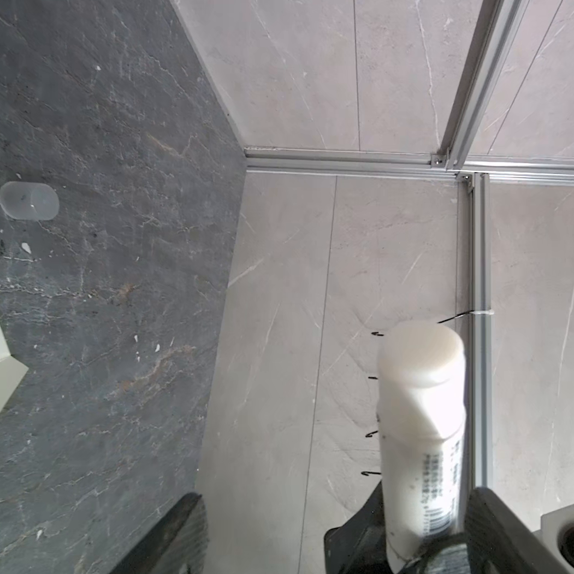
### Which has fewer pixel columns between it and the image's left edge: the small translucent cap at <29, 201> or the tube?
the small translucent cap

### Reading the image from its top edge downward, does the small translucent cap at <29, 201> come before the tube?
yes

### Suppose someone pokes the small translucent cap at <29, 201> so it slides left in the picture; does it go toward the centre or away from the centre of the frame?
away from the centre

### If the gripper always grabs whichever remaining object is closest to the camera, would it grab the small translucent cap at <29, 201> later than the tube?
yes

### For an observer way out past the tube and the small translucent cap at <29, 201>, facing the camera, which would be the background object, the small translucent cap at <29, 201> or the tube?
the tube

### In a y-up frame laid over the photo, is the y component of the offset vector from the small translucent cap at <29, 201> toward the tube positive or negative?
negative

